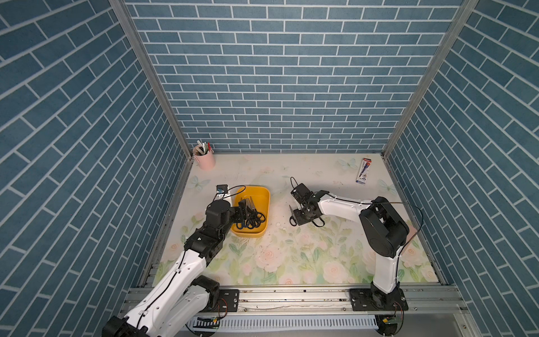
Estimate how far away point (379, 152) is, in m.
1.276
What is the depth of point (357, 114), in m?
1.069
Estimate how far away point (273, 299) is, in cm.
77.0
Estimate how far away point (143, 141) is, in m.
0.856
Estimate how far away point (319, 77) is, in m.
0.917
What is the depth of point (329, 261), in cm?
84.5
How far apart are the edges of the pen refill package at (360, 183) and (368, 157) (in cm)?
19.1
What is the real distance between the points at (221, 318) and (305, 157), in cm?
85.6
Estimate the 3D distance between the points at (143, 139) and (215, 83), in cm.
39.1
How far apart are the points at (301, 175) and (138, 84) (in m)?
0.840
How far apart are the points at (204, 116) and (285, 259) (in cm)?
79.9
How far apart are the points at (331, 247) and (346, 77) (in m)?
0.748
